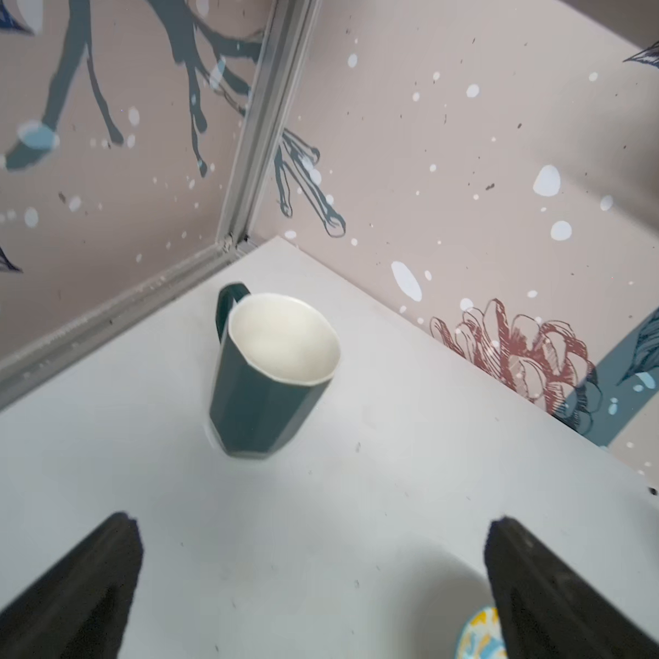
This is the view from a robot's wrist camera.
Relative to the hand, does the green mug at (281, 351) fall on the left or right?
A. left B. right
A
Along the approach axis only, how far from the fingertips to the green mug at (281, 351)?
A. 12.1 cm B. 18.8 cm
B
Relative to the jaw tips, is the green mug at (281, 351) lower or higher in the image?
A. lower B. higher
B
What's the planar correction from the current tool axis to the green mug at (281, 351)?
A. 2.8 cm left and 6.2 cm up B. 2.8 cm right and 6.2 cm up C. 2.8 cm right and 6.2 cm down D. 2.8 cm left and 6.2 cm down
D
